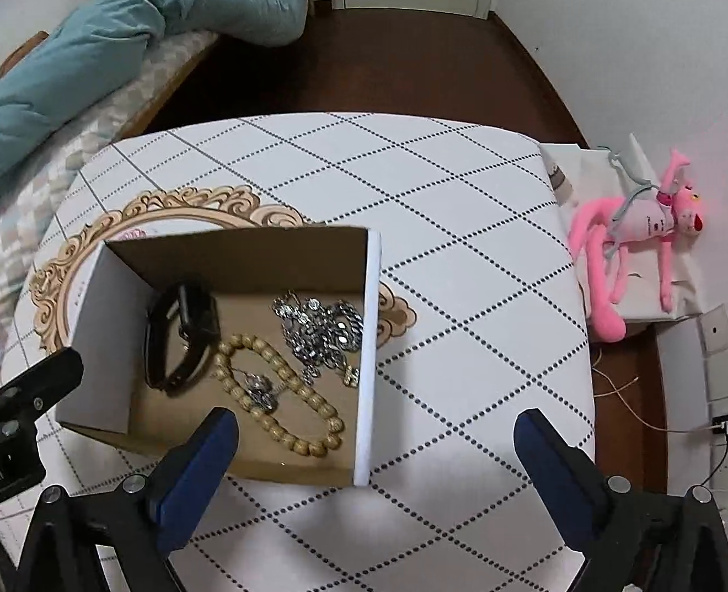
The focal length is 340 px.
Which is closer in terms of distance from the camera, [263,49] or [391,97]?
[391,97]

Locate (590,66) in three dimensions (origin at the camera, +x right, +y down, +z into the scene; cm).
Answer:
(70.3, -74.6, 71.3)

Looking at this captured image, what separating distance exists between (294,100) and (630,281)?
1137mm

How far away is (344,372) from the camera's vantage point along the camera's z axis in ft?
0.68

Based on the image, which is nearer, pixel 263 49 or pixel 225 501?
pixel 225 501

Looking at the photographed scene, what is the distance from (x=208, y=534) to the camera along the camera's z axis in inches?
6.43

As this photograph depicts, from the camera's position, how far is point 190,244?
180mm

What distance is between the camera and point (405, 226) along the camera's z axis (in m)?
0.26

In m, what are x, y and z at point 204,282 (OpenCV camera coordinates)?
(-0.111, -0.010, 0.218)

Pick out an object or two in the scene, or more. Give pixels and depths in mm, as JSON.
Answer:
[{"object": "cardboard box", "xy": [371, 326], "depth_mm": 146}]

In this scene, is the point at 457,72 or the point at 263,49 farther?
the point at 263,49

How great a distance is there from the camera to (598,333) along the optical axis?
43.6cm

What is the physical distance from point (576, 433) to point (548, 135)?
1147 millimetres

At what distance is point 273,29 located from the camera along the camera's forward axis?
796 mm

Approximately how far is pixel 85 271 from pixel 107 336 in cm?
13.6

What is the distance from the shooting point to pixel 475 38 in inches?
52.05

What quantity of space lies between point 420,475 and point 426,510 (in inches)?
0.90

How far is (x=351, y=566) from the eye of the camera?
0.16 metres
